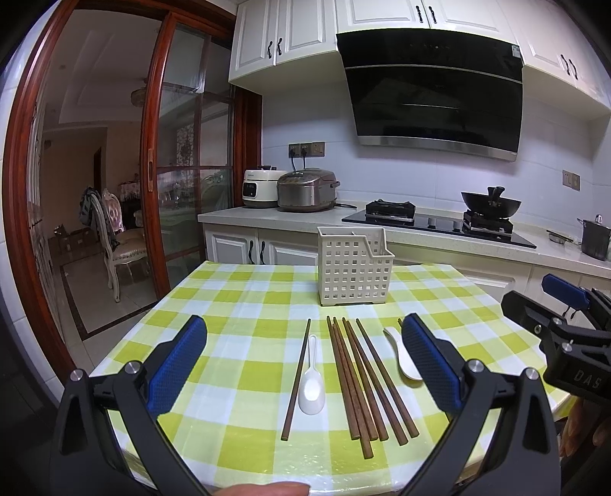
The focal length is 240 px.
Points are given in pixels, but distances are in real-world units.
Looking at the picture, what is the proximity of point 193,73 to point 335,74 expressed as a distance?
2.886 feet

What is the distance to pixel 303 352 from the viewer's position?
33.6cm

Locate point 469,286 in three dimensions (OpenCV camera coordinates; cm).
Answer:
(45.2, 9.7, 52.8)

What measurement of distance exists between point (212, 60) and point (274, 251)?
54.61 inches

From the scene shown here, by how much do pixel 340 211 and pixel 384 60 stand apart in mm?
806

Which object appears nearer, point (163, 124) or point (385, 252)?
point (385, 252)

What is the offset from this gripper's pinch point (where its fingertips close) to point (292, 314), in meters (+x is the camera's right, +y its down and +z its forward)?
(-0.024, 0.087, 0.313)

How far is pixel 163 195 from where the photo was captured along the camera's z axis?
1.10 meters

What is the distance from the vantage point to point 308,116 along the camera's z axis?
135.9 cm

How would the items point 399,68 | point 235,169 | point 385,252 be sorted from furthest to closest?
1. point 235,169
2. point 399,68
3. point 385,252

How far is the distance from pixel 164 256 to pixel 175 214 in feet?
0.84

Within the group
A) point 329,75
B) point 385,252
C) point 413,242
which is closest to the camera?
point 385,252

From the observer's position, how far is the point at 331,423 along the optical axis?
0.21 meters

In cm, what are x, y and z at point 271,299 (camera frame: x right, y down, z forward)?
(-7.3, 10.4, 50.2)

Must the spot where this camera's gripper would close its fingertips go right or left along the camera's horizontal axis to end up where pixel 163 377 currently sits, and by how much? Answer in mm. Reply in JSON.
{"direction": "left", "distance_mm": 53}

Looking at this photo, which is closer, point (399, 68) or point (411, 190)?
point (399, 68)

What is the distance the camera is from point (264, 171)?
1267mm

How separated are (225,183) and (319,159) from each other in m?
0.68

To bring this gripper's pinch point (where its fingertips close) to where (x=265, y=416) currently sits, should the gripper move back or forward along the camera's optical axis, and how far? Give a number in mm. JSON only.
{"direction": "forward", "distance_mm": 92}

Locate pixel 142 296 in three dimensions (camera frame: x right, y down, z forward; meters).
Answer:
(-1.614, 0.447, 1.916)

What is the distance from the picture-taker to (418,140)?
102.8 cm

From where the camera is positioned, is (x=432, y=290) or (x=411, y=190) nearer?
(x=432, y=290)

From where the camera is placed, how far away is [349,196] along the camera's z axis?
4.560 feet

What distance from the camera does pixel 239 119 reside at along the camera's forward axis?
1.45 metres

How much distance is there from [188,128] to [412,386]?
1.54 meters

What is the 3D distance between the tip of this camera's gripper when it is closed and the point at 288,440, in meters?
0.18

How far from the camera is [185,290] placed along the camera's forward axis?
523mm
